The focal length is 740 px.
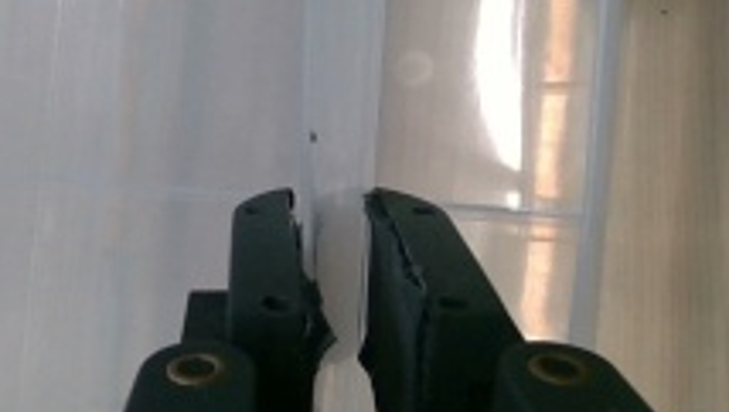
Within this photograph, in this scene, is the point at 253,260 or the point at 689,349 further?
the point at 689,349

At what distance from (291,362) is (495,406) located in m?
0.02

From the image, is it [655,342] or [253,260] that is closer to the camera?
[253,260]

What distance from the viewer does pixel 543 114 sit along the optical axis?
264mm

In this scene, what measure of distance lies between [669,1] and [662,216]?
0.234 feet

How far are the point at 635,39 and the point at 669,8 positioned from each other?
1.4 cm

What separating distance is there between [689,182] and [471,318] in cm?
19.9

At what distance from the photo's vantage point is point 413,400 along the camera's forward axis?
0.08 metres

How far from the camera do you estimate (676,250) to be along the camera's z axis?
257 millimetres

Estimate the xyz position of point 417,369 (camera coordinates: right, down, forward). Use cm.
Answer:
(0.5, 1.8, 8.2)

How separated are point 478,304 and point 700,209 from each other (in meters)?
0.20

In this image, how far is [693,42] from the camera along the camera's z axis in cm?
25.8

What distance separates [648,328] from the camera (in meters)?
0.26

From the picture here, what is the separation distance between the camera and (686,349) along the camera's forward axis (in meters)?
0.25

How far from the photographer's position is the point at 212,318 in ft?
0.28

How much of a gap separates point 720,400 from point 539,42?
0.13 metres

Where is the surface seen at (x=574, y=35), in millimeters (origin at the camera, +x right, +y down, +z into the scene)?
(69, -58, 263)

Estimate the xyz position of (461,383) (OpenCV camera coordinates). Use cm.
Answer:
(1.0, 1.9, 8.1)

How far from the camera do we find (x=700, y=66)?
257mm

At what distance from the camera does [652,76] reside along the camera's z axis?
0.26 meters
